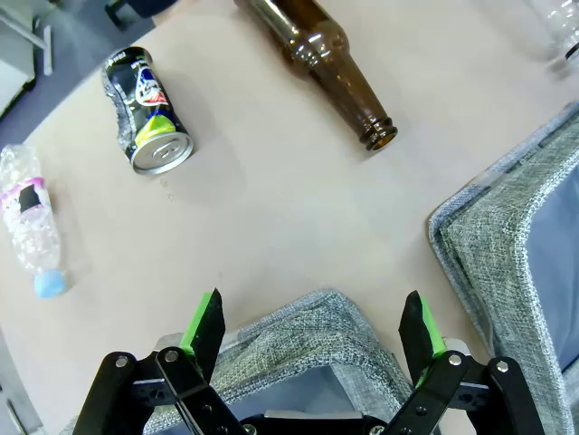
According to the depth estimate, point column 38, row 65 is 115.0 cm from the camera.
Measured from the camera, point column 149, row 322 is 25.4 cm away.
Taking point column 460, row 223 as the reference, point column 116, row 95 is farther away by 5.4 cm.
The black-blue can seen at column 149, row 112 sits 22.3 cm from the camera.
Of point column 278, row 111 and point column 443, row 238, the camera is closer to point column 443, row 238.
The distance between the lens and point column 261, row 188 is 25.0 cm.
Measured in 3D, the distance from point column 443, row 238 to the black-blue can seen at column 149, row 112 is 23.4 cm.
